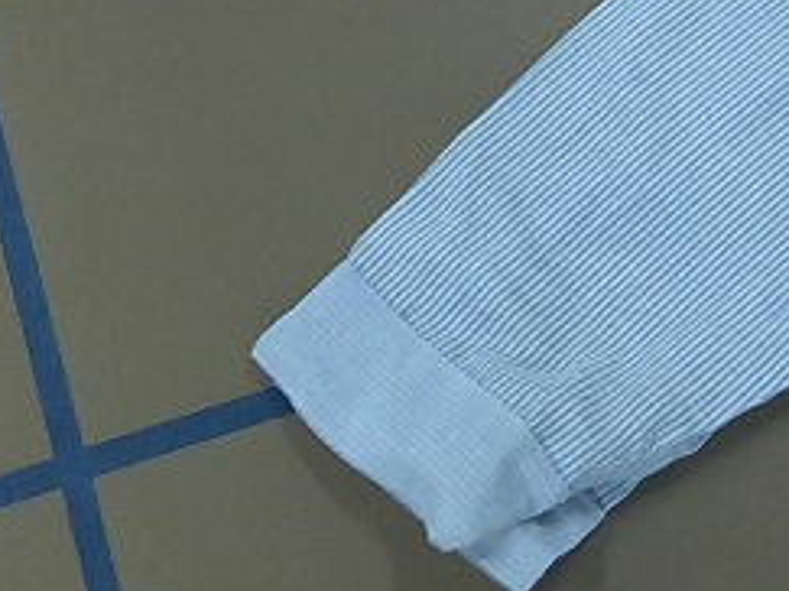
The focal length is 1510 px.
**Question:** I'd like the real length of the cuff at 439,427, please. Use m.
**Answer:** Somewhere around 0.113 metres.

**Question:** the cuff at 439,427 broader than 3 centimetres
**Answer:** Yes

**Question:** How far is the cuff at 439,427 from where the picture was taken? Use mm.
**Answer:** It's 459 millimetres away.

